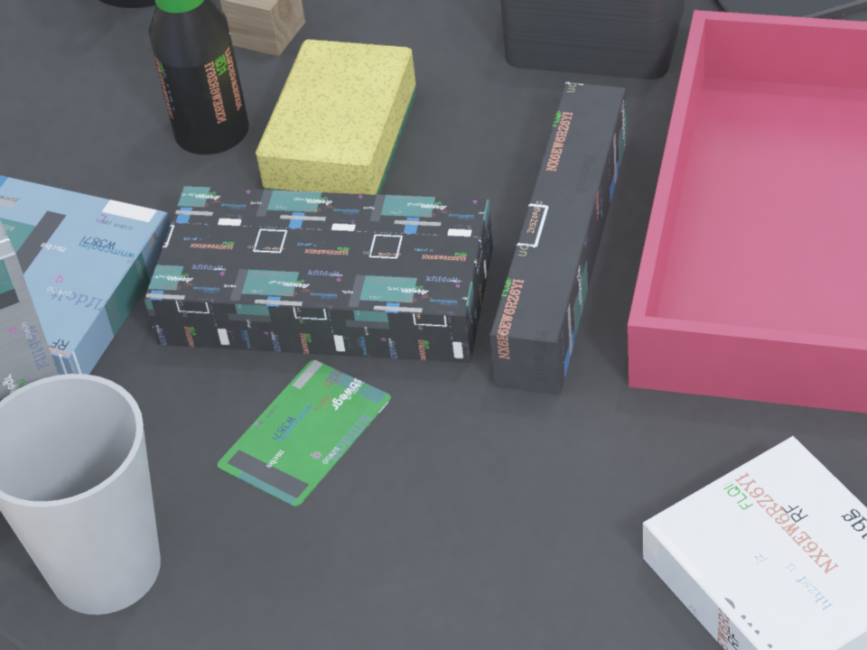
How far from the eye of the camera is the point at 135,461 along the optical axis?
86.9 centimetres

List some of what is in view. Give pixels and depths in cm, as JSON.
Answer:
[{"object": "sponge", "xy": [338, 118], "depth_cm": 111.8}]

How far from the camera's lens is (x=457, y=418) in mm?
999

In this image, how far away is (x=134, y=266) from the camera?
1.07 meters

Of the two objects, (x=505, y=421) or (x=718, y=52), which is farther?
(x=718, y=52)

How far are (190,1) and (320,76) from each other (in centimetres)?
9.8

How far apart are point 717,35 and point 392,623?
0.43 meters

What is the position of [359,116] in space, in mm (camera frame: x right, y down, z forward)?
(-43, -123, 1118)

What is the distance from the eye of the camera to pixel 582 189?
3.437 ft

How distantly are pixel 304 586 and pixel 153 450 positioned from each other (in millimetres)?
125

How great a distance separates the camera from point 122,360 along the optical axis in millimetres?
1049

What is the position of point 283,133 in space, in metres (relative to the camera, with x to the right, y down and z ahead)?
(-0.088, -0.113, 1.113)

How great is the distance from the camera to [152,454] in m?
1.00

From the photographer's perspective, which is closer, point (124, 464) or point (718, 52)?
point (124, 464)

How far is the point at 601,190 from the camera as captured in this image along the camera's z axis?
3.481ft

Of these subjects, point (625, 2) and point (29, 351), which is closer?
point (29, 351)

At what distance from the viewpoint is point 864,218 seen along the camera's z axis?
3.505ft

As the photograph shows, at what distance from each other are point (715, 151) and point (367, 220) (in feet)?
0.71
